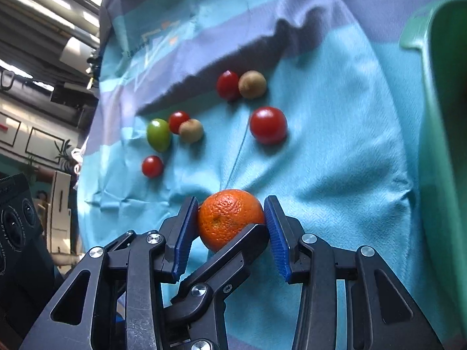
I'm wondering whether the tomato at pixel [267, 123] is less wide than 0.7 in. no
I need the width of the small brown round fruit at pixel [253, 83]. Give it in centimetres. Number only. 2.7
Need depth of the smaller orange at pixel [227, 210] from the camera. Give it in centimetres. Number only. 10.5
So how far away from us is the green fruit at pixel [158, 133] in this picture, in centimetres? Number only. 23.7
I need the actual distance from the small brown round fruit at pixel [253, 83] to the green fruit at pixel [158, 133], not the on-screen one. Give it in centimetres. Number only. 13.0
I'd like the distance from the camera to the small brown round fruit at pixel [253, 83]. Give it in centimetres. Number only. 18.1
